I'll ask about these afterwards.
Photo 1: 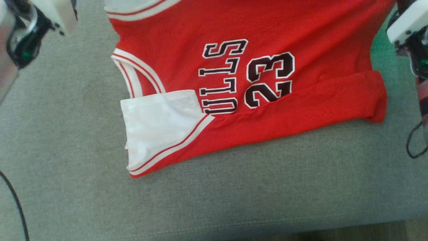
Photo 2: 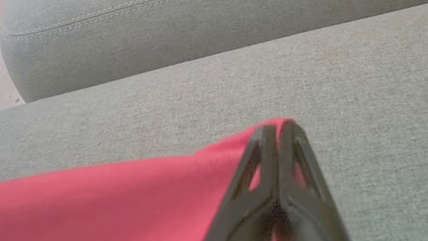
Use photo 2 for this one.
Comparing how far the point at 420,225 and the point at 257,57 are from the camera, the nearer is the point at 420,225.
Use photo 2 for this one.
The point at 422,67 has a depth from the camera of 8.3 inches.
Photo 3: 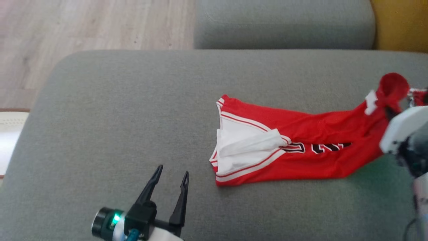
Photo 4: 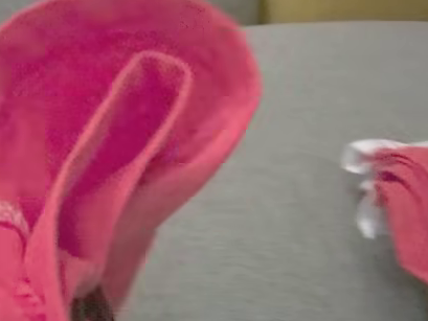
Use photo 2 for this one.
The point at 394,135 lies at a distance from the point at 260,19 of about 10.0 inches.
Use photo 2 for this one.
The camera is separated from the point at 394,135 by 7.4 inches.
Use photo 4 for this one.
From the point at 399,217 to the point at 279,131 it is 4.1 inches.
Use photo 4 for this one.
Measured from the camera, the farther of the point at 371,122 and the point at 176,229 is the point at 371,122.
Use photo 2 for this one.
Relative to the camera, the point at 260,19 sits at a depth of 16.1 inches.
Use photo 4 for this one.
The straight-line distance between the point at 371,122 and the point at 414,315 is 4.8 inches.
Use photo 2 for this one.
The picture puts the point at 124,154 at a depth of 9.7 inches.
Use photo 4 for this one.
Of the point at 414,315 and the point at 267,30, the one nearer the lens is the point at 414,315.
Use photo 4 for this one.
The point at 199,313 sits 8.9 inches from the camera.
